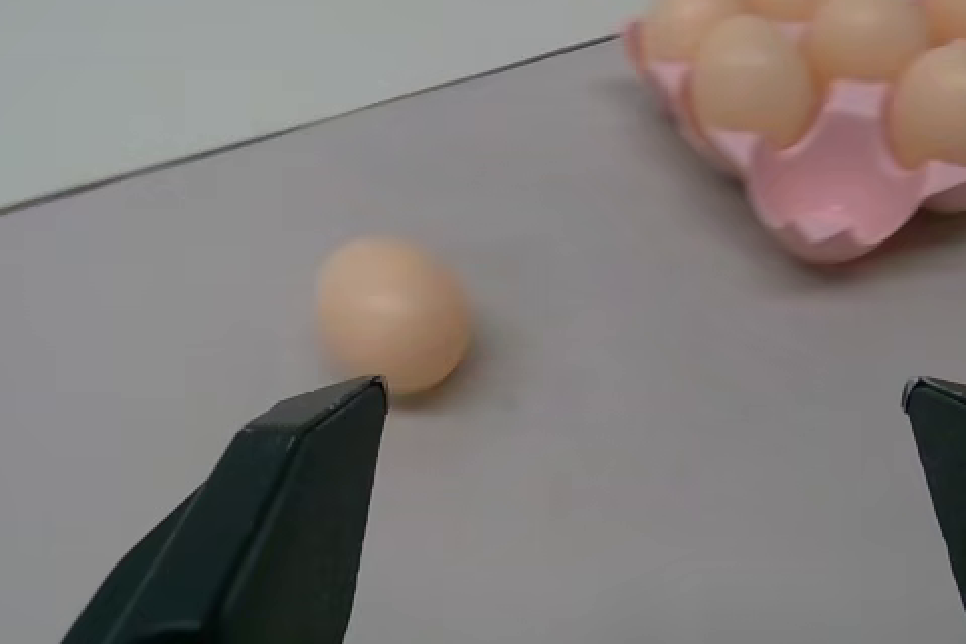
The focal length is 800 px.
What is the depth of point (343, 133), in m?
0.304
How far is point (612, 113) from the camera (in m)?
0.303
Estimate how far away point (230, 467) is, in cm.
7.1
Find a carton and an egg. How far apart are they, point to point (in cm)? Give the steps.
Carton: pixel (844, 180), depth ≈ 23.9 cm
Egg: pixel (393, 312), depth ≈ 19.6 cm
Offset across the image ≈ 13.4 cm
Depth offset = 23.9 - 19.6 = 4.3 cm
Distance = √(offset across the image² + depth offset²) = √(13.4² + 4.3²) = 14.1 cm
